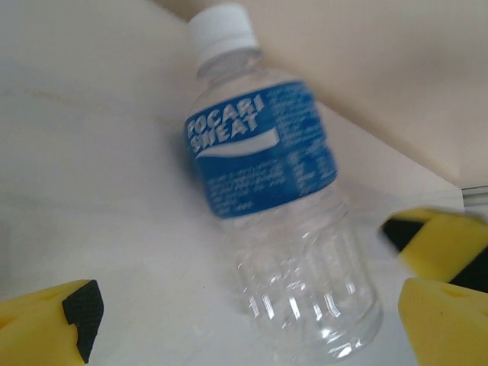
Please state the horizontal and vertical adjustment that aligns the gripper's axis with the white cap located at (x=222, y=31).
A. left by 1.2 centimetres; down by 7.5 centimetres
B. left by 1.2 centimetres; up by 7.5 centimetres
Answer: B.
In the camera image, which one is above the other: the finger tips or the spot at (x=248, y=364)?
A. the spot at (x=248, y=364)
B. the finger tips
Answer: B.
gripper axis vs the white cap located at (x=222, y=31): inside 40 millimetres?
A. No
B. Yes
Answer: A.
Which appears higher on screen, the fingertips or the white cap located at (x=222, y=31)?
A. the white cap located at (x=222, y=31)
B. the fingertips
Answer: A.
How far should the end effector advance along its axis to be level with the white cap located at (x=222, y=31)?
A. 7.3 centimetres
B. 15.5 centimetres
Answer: A.
